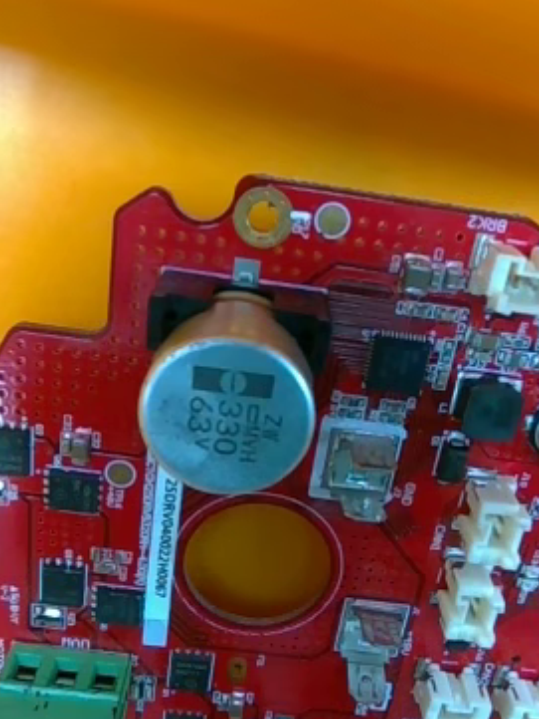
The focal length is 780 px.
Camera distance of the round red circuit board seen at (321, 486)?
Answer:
9.6 centimeters.
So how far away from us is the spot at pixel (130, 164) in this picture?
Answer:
9.2 centimeters.
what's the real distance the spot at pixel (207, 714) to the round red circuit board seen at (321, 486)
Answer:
3.4 centimeters.
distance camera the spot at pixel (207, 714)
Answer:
9.9 centimeters.
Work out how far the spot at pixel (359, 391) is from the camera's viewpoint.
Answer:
9.3 centimeters.
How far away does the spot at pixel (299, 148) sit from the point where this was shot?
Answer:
9.5 centimeters.
